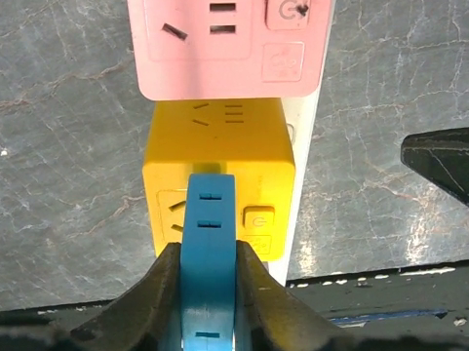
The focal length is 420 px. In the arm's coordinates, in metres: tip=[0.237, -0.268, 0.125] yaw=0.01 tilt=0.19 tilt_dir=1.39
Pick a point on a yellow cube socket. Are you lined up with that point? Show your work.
Yellow cube socket: at (214, 136)
Spot straight below the gripper: (200, 99)
Error right in the image: about 0.004 m
Error up in the image: about 0.021 m (as if seen from straight overhead; perspective puts the point's pixel below the landing spot)
Image right, in the arm's axes = (cos(yaw), sin(yaw)) = (cos(0.01), sin(0.01)) = (1.000, 0.010)
Image up, in the arm's axes = (-sin(yaw), cos(yaw)) = (-0.010, 1.000)
Move = error right * image right + error up * image up = 0.004 * (1.000, 0.010) + 0.021 * (-0.010, 1.000) = (0.004, 0.021) m
Target = tip + move = (0.237, -0.268) + (0.004, 0.021) = (0.241, -0.247) m
Distance to move = sqrt(0.004^2 + 0.021^2) = 0.021 m
Lined up (within 0.02 m)? 0.021 >= 0.02, so no
